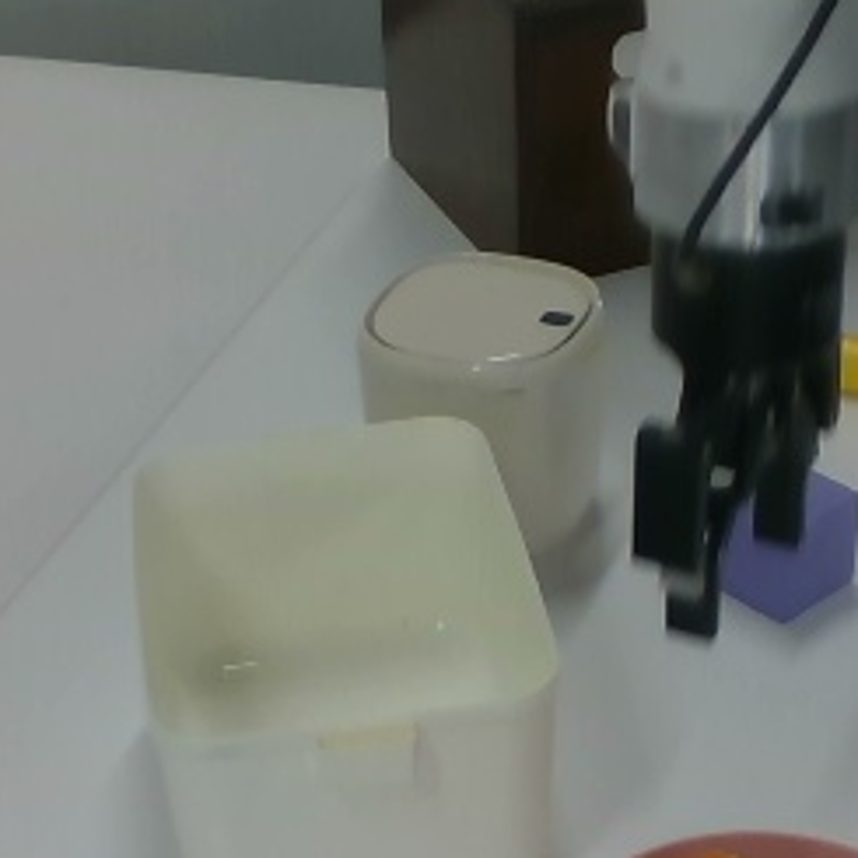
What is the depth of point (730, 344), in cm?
81.0
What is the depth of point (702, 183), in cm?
77.5
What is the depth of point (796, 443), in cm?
89.5
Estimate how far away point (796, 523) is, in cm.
92.4
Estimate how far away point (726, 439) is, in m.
0.831
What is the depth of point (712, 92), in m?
0.756
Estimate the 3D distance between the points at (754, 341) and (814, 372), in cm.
10.7
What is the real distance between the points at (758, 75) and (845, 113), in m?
0.038
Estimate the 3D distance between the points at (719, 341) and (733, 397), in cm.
2.5
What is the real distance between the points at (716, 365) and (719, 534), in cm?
6.9
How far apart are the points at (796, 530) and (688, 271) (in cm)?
16.7
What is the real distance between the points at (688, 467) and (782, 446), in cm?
12.0
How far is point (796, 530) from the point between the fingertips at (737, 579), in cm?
4.1
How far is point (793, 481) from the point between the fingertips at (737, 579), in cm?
5.0
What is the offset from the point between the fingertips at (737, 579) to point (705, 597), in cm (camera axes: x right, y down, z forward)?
-2.1, 0.7, -4.6
